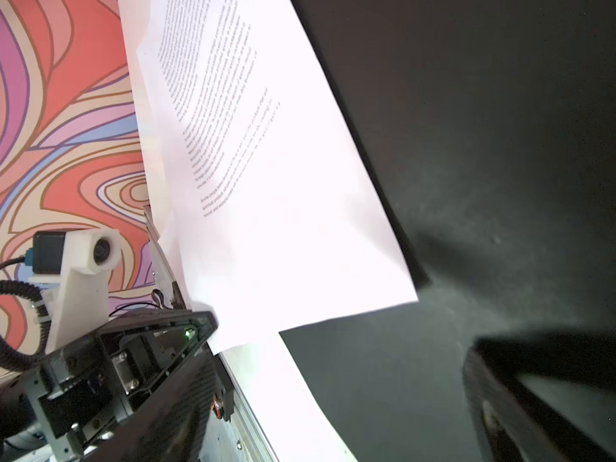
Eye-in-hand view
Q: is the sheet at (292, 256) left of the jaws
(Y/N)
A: Y
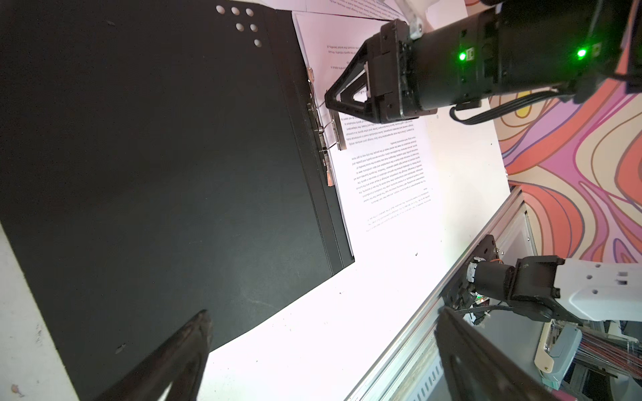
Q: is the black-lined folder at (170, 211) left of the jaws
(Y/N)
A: Y
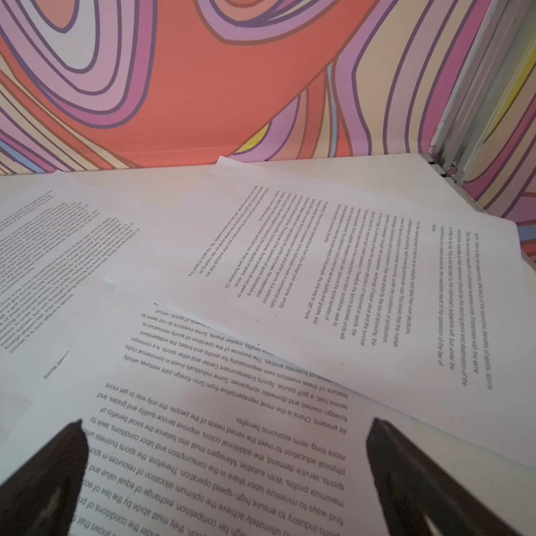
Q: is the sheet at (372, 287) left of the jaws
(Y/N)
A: N
